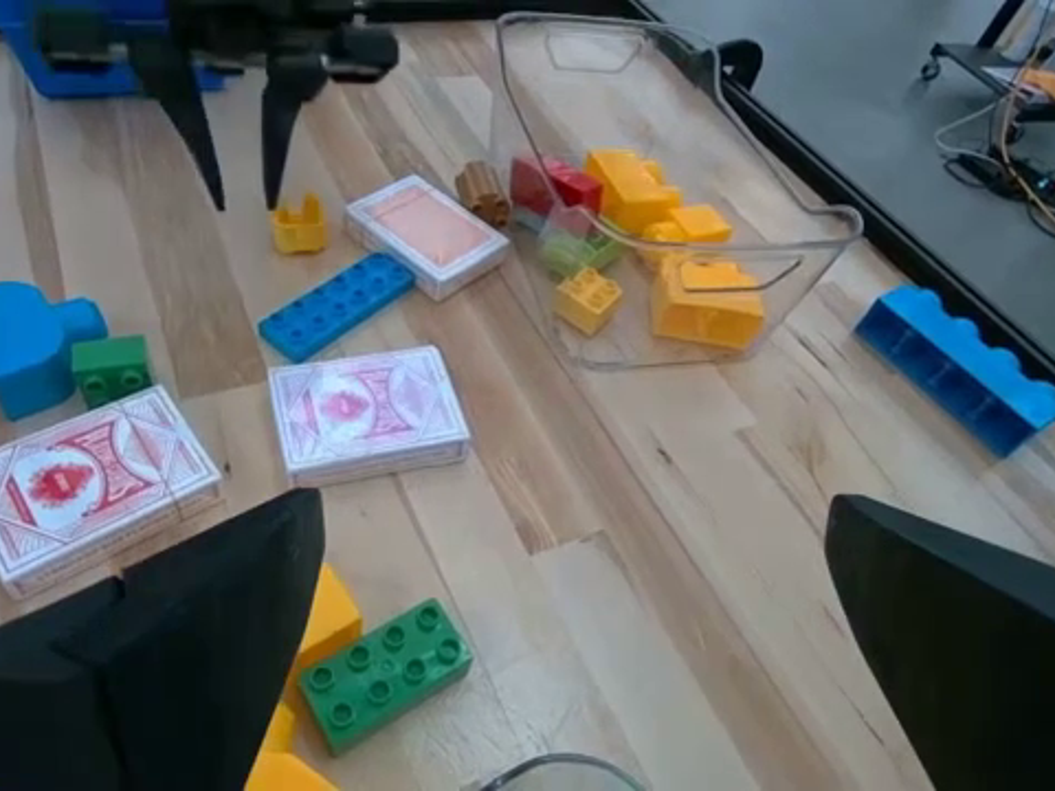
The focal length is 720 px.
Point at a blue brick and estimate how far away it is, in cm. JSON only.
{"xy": [963, 372], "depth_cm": 46.3}
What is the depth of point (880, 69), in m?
3.164
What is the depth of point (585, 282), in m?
0.413
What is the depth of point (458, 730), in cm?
29.5
